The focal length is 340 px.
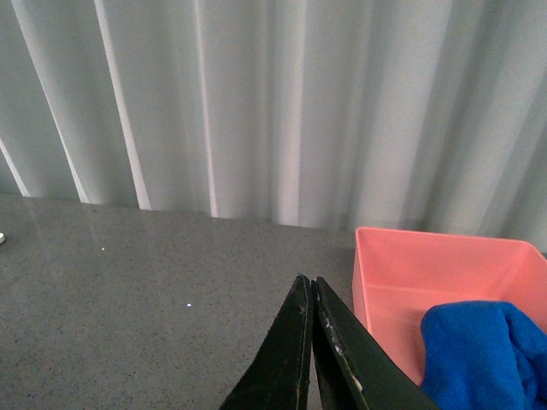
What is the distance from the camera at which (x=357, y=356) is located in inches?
2.64

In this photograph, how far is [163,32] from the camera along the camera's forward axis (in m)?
0.560

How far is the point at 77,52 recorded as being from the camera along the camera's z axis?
0.596m

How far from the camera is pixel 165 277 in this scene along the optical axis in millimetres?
547

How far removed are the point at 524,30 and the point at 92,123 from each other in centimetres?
73.0

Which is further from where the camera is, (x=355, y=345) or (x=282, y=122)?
(x=282, y=122)

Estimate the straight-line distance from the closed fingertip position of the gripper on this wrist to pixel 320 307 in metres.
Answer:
0.018

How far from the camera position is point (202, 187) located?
702 mm

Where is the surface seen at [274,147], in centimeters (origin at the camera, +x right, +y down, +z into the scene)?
(0.2, -11.5, 63.3)

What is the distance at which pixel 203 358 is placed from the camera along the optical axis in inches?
16.55

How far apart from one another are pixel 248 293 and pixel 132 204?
15.56 inches

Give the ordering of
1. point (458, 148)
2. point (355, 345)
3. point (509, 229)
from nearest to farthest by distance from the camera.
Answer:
point (355, 345), point (458, 148), point (509, 229)

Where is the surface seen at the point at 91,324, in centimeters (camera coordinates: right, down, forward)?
(-25.1, 15.9, 46.6)

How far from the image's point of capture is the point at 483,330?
0.337 meters

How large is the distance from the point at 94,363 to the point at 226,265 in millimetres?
234

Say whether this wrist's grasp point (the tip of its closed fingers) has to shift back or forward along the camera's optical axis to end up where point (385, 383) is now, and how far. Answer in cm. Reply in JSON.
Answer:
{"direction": "back", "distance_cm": 4.0}

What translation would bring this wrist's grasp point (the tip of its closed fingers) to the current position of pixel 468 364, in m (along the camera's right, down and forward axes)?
(0.186, 0.132, 0.234)

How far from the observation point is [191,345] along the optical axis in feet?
1.431

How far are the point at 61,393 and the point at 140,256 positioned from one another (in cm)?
24.5

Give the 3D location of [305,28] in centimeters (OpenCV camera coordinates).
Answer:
(4.6, -26.2, 49.0)

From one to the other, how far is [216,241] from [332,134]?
28.5cm

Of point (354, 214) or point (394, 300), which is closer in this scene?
point (394, 300)

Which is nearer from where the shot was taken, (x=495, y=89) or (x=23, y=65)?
(x=495, y=89)

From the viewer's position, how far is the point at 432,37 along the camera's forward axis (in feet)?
1.541

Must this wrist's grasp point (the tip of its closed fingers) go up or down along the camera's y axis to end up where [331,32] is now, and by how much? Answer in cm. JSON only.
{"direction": "up", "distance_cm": 28.6}

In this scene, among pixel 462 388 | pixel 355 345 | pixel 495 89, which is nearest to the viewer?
pixel 355 345

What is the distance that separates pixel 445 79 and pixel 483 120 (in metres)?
0.088
